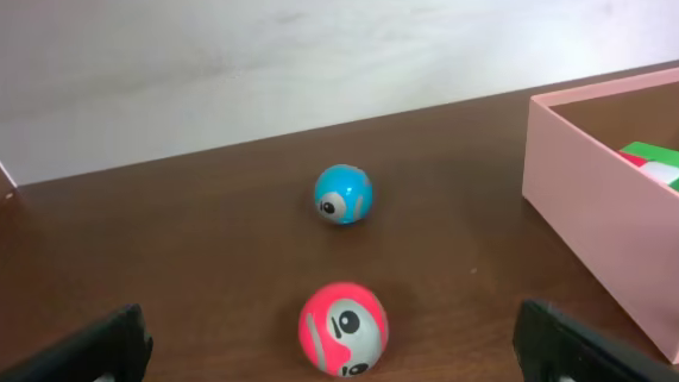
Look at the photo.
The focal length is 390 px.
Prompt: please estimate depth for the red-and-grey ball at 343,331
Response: I'd say 22.5 centimeters.

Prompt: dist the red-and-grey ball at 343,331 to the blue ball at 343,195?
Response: The distance is about 15.9 centimeters.

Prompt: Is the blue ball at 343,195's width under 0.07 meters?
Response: Yes

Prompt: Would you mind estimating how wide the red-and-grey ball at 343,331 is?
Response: It measures about 5.4 centimeters.

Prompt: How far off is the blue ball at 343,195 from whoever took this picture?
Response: Maybe 36.5 centimeters.

